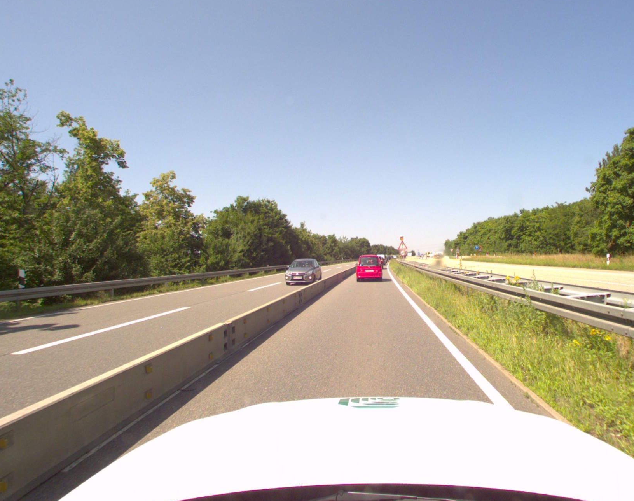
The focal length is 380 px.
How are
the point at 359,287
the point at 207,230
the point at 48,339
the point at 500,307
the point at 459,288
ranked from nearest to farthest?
the point at 500,307, the point at 48,339, the point at 459,288, the point at 359,287, the point at 207,230

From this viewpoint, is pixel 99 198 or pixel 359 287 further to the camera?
pixel 99 198

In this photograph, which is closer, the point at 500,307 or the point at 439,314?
the point at 500,307

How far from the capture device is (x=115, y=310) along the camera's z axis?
1264 centimetres

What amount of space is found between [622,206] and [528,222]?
48154 mm

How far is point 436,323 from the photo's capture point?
8135mm

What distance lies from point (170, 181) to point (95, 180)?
11.4 metres

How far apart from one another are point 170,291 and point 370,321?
540 inches

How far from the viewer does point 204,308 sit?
12.5 m

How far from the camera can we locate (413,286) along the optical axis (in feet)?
53.7

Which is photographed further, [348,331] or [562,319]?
[348,331]

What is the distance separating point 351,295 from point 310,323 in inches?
259

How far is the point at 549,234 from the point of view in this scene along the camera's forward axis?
217ft

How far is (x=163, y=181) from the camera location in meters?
34.1

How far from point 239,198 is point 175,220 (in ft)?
48.2

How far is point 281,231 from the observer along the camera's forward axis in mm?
56739

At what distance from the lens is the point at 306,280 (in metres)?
22.3

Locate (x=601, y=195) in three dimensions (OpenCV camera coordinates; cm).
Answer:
(2482, -475, 3015)

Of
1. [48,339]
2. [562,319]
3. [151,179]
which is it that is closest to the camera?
[562,319]

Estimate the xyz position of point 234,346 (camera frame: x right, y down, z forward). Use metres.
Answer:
(-1.33, 1.59, 6.51)

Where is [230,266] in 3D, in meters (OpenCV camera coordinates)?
(-7.39, 1.38, 34.22)

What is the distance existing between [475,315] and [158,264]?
84.9 ft

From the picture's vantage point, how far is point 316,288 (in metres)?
15.4
